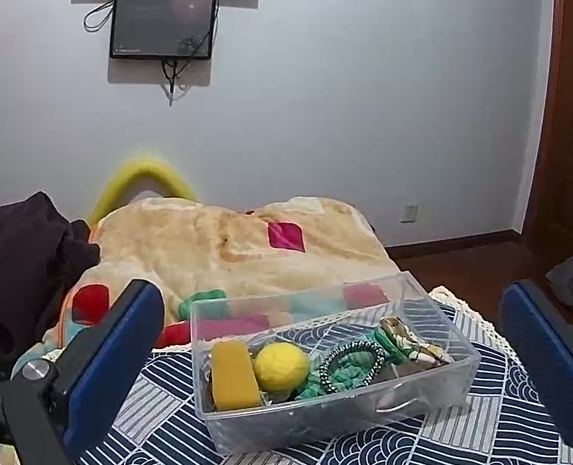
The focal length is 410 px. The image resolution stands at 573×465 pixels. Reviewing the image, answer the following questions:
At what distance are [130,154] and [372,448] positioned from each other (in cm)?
145.7

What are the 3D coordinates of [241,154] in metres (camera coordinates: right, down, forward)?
(-0.189, -0.315, 1.646)

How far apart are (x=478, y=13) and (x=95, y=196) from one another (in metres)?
2.008

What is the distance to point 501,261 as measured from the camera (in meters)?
2.079

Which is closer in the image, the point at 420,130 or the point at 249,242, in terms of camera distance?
the point at 249,242

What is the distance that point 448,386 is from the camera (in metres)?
0.343

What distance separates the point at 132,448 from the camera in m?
0.327

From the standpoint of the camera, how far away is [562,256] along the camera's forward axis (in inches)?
76.36

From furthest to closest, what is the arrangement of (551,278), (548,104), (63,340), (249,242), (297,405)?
(548,104), (551,278), (249,242), (63,340), (297,405)

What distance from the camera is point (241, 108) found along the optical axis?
5.149 ft

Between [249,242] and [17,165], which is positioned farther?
[17,165]

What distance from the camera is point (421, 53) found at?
1.686 meters

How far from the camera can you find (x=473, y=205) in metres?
2.142

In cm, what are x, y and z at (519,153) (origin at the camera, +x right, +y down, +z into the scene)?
(138.3, -43.9, 211.0)

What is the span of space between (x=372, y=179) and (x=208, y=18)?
1.036 metres

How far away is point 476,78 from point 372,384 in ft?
6.408

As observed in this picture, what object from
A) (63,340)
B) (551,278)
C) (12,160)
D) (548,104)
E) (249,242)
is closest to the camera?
(63,340)

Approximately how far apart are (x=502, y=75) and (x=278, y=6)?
1293mm

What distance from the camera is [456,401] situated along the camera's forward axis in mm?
363

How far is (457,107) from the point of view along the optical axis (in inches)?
73.21

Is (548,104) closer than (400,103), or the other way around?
(400,103)

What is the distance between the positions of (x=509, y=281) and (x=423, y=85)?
1.103 metres

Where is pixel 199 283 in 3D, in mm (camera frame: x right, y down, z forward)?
(-170, 101, 783)
